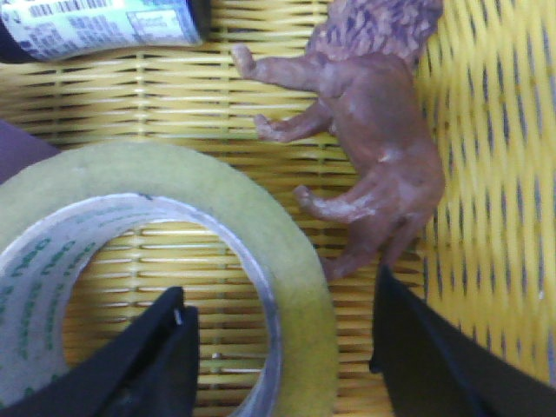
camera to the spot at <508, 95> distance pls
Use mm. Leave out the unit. 132
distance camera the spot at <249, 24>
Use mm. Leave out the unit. 173
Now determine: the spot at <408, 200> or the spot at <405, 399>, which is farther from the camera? spot at <408, 200>
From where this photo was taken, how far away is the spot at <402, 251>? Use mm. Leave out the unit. 153
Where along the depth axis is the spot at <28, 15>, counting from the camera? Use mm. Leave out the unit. 137
